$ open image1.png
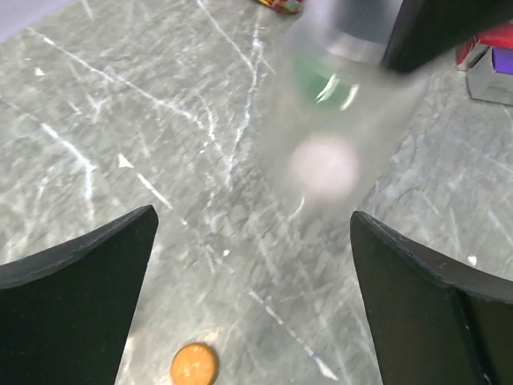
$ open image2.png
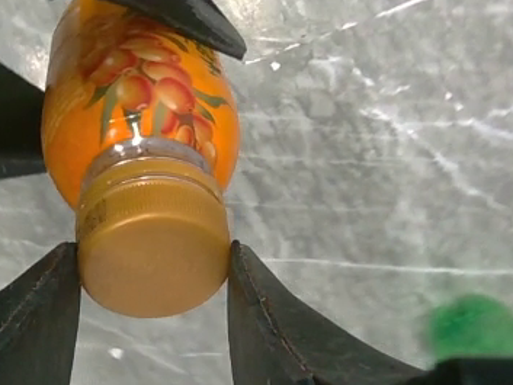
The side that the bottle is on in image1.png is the right.
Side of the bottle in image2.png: left.
